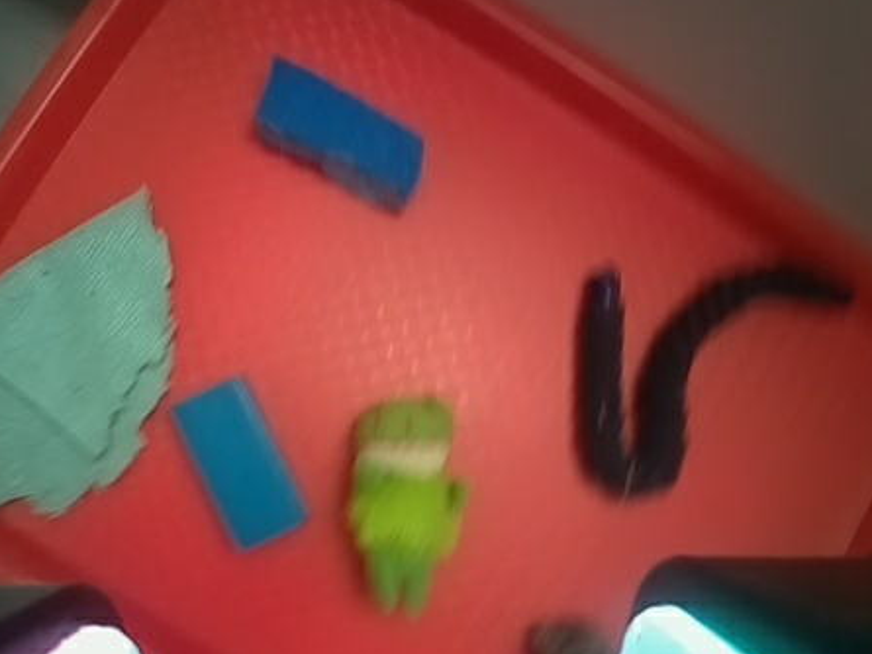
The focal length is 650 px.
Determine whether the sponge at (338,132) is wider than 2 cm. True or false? True.
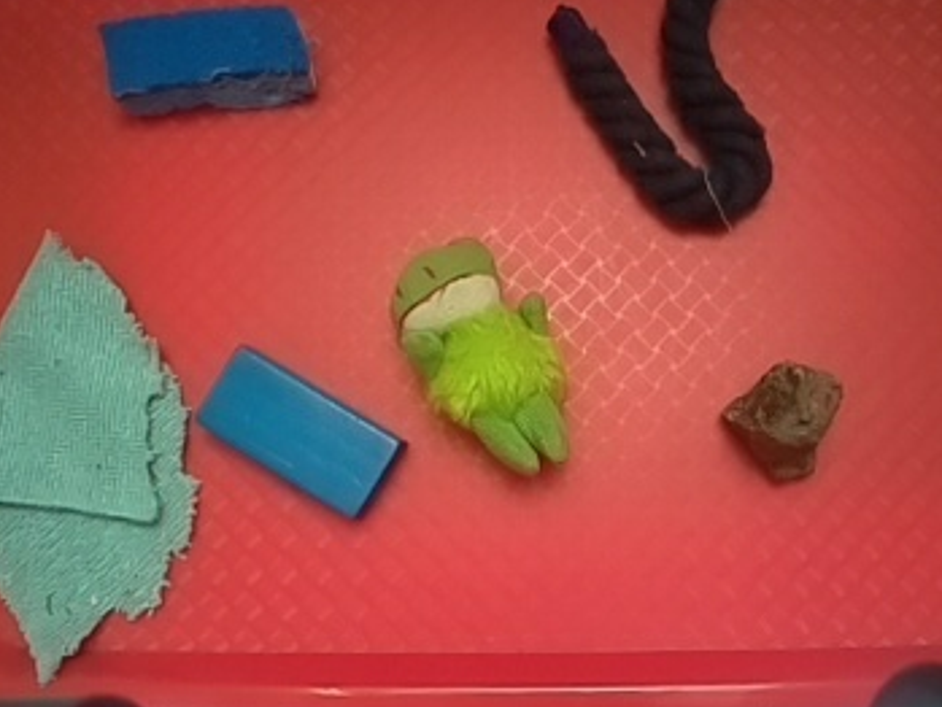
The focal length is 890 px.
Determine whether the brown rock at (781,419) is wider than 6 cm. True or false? False.
